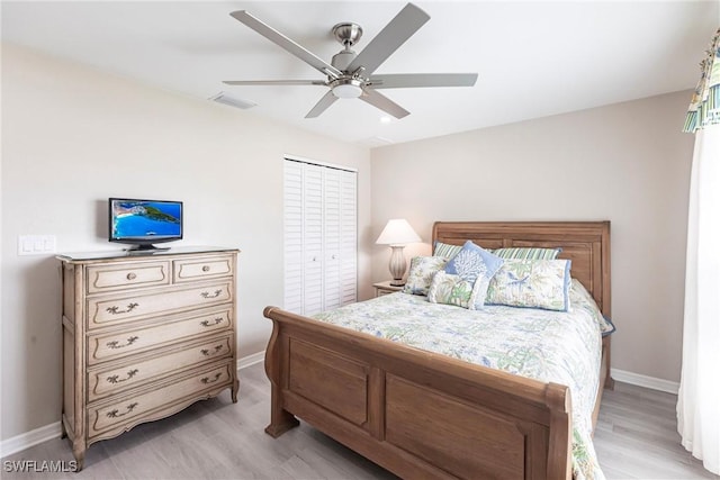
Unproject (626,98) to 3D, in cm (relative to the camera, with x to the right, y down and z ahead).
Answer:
(224, -119, 282)

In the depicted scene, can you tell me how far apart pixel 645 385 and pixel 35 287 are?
4648mm

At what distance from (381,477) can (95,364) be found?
178cm

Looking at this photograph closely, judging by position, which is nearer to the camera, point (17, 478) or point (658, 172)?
point (17, 478)

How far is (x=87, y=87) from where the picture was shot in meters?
2.31

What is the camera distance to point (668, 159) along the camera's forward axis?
8.88ft

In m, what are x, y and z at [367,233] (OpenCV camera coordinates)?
(0.10, -0.10, 4.73)

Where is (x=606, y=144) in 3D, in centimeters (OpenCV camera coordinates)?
(220, -85, 298)

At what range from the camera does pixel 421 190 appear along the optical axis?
4.21 metres

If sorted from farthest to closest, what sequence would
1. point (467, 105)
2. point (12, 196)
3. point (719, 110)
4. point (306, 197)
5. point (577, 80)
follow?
point (306, 197), point (467, 105), point (577, 80), point (12, 196), point (719, 110)

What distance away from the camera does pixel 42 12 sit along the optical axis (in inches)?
69.1

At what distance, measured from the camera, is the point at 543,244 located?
10.6 feet

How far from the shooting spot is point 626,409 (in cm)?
252

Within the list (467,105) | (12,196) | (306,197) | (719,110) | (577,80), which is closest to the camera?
(719,110)

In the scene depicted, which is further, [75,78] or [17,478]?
[75,78]

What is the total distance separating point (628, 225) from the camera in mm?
2893

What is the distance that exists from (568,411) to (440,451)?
0.64 m

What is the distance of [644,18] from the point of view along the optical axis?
1773 millimetres

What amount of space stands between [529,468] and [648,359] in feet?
7.87

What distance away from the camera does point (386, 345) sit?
167cm

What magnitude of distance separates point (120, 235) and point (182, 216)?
47cm

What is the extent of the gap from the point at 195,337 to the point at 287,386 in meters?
0.76

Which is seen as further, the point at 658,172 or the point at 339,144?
the point at 339,144
